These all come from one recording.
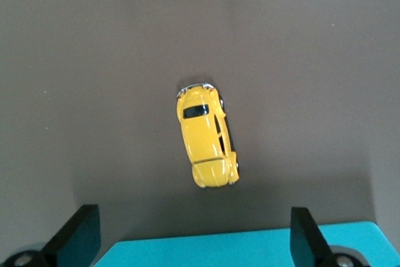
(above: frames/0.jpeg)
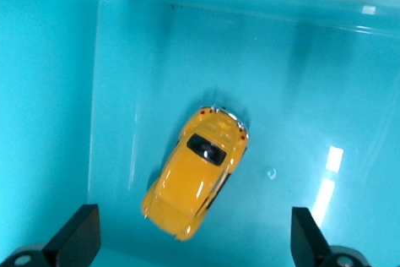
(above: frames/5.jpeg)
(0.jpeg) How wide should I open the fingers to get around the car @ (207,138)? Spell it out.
Five centimetres.
